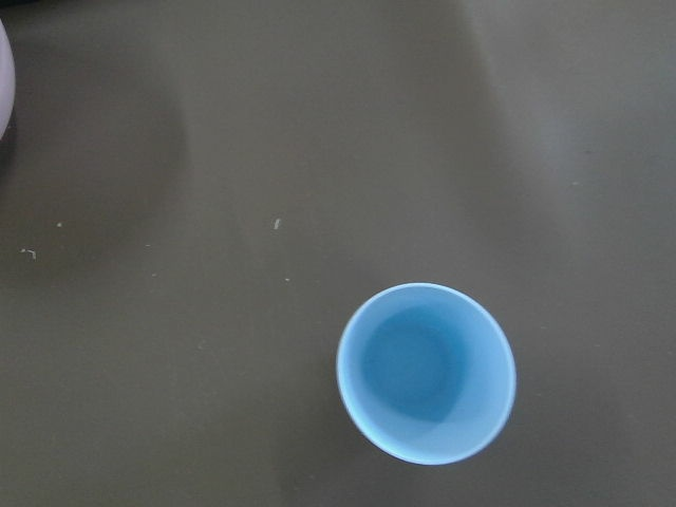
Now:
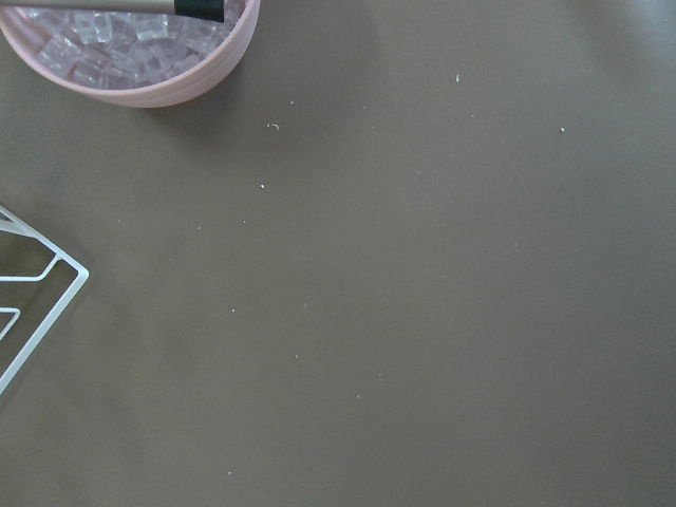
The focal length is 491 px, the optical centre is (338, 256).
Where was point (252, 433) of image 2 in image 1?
out of view
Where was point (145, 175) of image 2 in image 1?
out of view
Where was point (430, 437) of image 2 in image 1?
out of view
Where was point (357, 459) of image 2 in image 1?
out of view
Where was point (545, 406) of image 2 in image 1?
out of view
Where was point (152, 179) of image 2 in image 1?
out of view
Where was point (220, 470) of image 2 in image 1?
out of view
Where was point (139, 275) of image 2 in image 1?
out of view
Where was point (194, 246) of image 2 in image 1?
out of view
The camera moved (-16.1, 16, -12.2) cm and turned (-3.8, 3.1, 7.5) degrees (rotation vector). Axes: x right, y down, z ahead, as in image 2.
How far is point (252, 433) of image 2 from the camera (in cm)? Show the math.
Same point in image 1: out of view, so can't triangulate
Depth ~ 37.7 cm
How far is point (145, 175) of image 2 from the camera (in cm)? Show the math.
Same point in image 1: out of view, so can't triangulate
Depth ~ 39.5 cm
